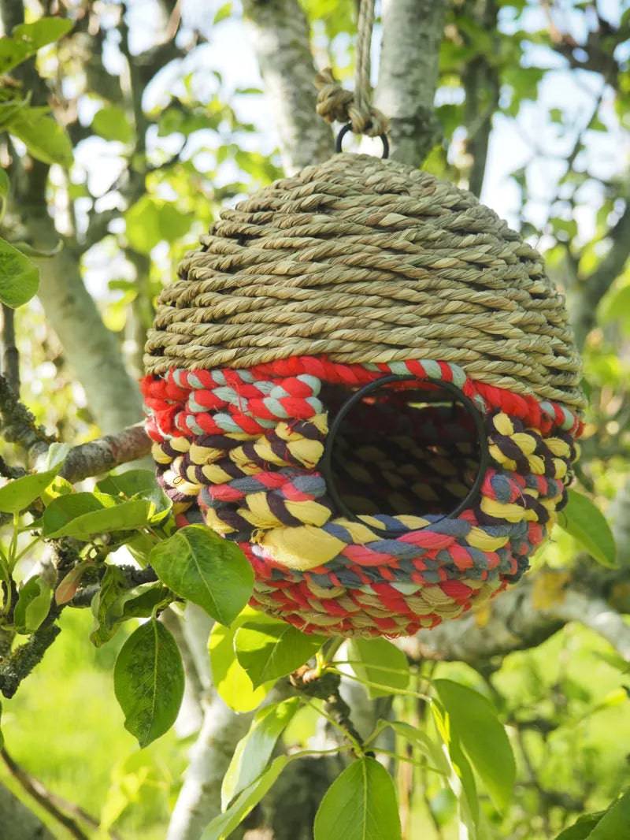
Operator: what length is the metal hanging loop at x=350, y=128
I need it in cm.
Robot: 2.3 cm
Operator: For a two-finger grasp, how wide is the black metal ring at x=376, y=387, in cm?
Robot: 5.9 cm
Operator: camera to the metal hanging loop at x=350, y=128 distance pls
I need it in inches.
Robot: 23.3 in
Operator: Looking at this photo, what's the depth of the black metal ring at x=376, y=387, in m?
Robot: 0.490 m
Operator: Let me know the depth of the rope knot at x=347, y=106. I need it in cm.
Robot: 58.4 cm
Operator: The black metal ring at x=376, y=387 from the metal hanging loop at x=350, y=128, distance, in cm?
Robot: 15.2 cm
